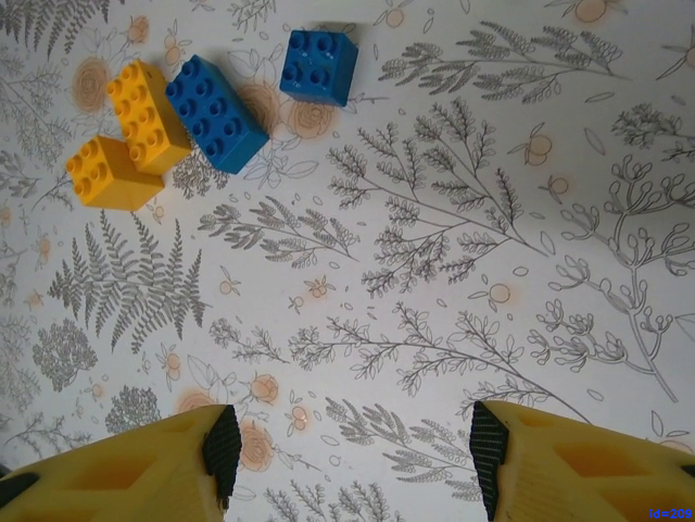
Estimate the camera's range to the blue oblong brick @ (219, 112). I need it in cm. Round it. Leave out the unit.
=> 23
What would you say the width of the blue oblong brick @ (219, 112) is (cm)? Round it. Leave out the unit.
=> 4
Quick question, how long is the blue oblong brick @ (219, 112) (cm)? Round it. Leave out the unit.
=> 6
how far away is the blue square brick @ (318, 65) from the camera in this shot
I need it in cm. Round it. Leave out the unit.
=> 21
